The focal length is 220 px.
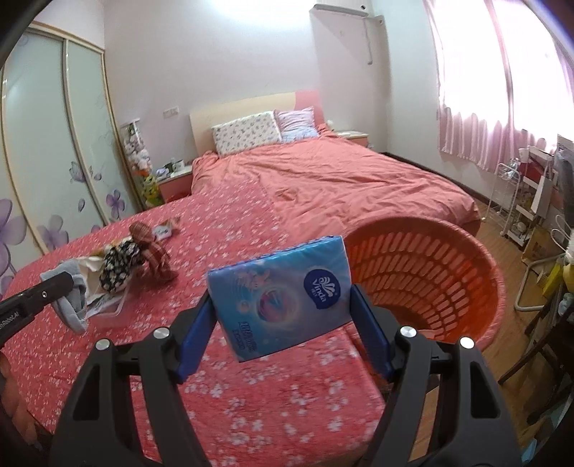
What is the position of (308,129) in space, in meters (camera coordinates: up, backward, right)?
(1.156, -2.205, 0.243)

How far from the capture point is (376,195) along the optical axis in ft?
3.09

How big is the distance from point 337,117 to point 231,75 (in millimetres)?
1415

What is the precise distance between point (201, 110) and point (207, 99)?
0.15m

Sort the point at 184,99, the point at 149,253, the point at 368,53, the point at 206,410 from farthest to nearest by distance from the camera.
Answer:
the point at 368,53
the point at 184,99
the point at 149,253
the point at 206,410

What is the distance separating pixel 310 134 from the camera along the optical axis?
85.70 inches

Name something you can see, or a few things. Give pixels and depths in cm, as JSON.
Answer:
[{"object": "orange slotted plastic basket", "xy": [431, 273], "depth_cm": 36.4}, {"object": "blue plastic tissue pack", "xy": [283, 298], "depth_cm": 10.4}, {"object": "bed", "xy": [323, 186], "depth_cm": 111.8}]

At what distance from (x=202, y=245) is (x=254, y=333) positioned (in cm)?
27.9

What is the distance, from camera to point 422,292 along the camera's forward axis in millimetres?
390

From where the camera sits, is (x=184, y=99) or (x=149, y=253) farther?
(x=184, y=99)

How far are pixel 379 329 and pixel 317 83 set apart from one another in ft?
9.38

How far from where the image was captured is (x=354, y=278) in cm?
39.2

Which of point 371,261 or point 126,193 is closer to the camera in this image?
point 371,261

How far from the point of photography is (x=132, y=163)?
186.4cm

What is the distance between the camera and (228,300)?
99mm

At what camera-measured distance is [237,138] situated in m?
2.04

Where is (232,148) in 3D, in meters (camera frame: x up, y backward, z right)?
(0.858, -2.033, -0.529)

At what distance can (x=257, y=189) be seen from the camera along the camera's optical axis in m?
0.52
